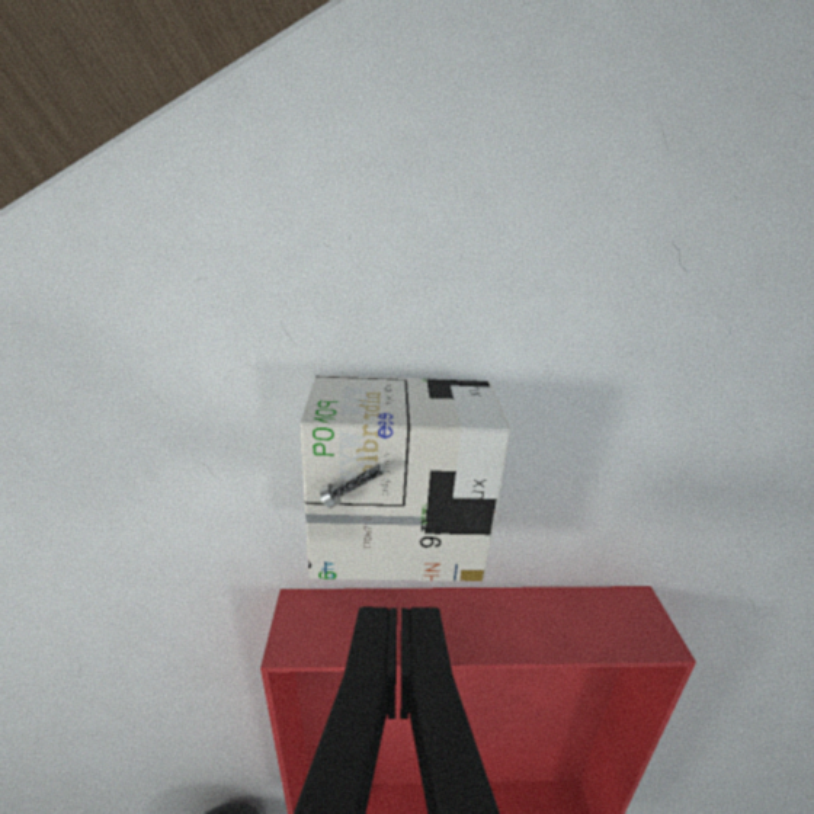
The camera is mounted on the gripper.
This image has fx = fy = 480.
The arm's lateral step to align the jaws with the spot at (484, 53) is 0.025 metres right.
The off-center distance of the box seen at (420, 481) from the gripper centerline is 0.007 metres right.
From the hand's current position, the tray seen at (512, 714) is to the right.
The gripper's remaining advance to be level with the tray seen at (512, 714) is 0.079 metres.
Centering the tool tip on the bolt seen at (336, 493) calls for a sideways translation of 0.021 metres left.
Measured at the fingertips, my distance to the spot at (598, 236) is 0.141 metres.
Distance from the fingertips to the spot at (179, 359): 0.124 metres.
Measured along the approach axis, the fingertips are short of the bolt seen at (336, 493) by 0.036 metres.
